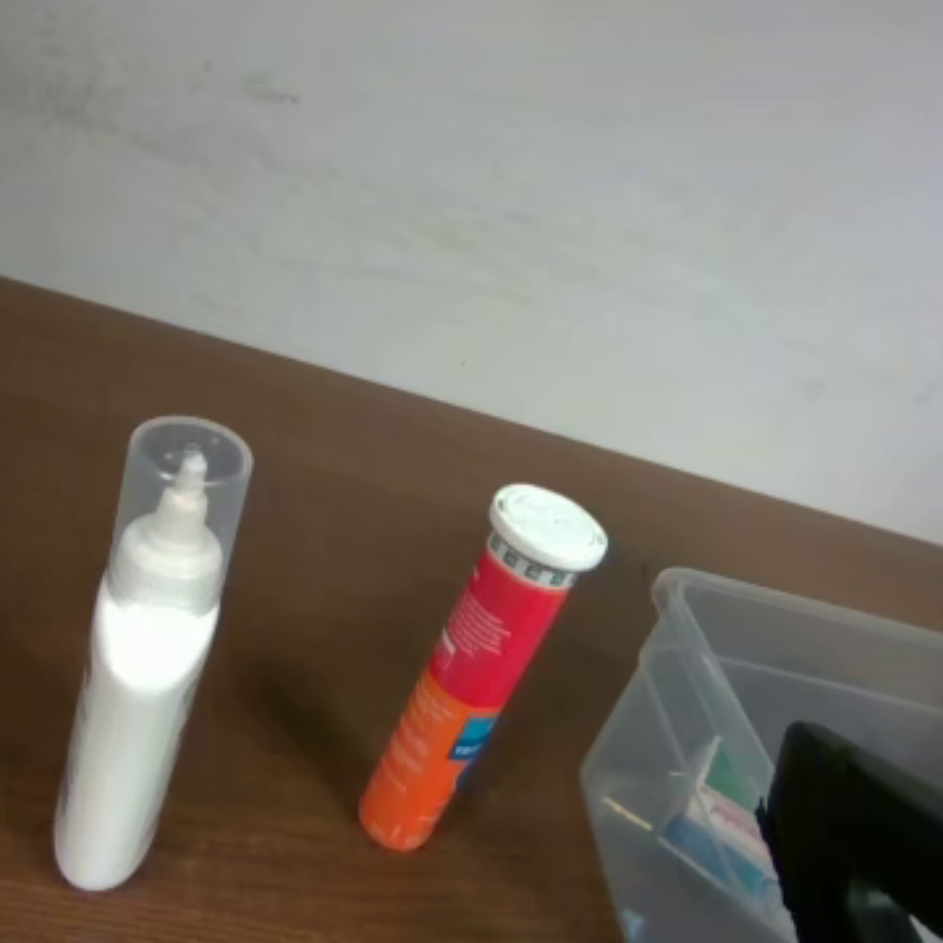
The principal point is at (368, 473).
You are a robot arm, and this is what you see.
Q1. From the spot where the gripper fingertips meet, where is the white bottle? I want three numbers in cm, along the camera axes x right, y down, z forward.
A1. (-4.0, -3.6, 10.5)

